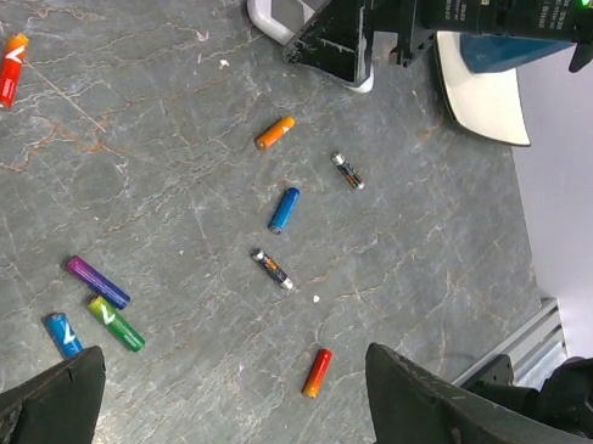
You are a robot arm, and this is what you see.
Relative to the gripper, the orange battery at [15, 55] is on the left.
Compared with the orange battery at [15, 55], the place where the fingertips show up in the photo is lower.
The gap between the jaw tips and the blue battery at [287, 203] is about 25.7 centimeters.
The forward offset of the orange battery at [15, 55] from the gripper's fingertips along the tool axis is 19.0 centimeters.
